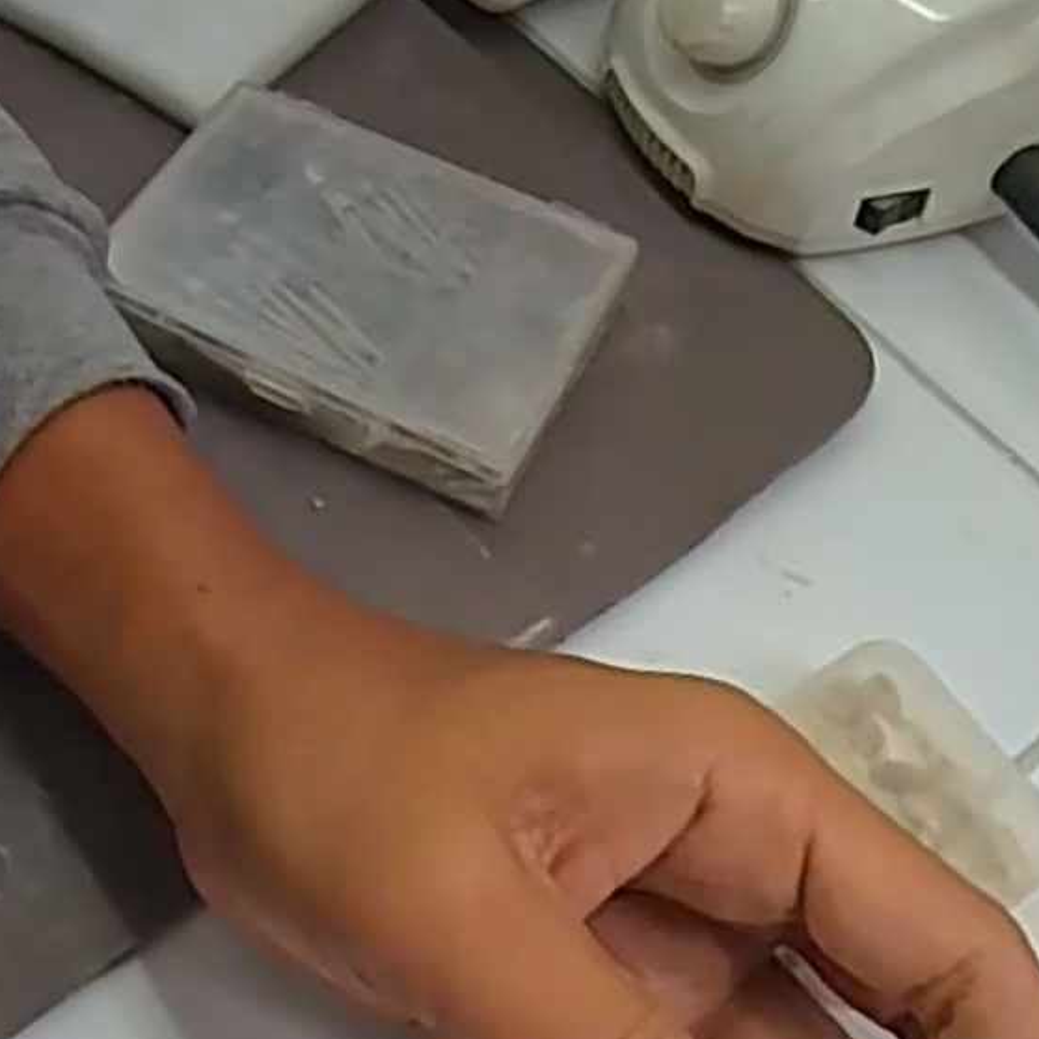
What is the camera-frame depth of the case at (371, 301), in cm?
35.6
